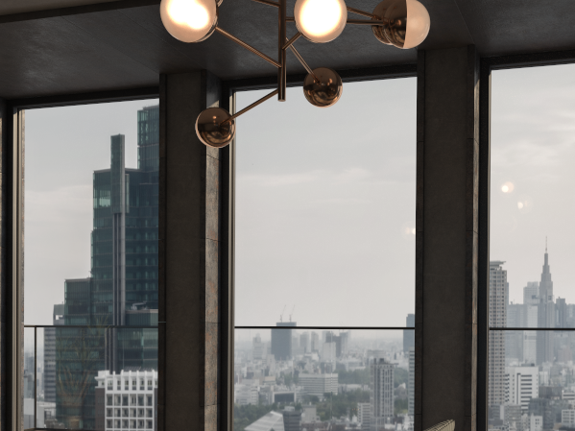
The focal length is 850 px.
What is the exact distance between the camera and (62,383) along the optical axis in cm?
678

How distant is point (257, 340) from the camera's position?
6.23 metres

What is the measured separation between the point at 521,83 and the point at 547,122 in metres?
0.32

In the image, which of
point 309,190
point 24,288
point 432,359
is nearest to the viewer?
point 432,359

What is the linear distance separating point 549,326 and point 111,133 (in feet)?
12.0

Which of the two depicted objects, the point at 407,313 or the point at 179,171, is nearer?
the point at 407,313

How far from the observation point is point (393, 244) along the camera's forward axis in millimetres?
5955

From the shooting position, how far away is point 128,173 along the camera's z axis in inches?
268

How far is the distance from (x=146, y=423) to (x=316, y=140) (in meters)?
2.51

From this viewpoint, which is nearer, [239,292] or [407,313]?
[407,313]

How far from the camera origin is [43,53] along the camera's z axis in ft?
19.9

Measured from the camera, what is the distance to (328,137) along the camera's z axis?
623 cm

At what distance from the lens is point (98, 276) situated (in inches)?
267

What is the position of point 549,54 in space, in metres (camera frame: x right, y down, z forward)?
(1.73, -1.06, 5.71)

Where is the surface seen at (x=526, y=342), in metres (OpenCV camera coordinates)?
(1.60, 0.84, 5.53)

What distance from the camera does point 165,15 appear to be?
289 cm

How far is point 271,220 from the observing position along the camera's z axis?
6.31m

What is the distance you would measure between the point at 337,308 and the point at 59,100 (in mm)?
2841

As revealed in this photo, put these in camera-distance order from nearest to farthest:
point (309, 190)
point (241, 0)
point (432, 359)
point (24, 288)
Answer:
point (241, 0) → point (432, 359) → point (309, 190) → point (24, 288)

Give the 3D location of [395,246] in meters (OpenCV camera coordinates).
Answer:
(0.75, 0.21, 5.95)

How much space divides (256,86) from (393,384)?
2.40m

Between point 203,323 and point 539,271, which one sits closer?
point 539,271

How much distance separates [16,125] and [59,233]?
98 centimetres
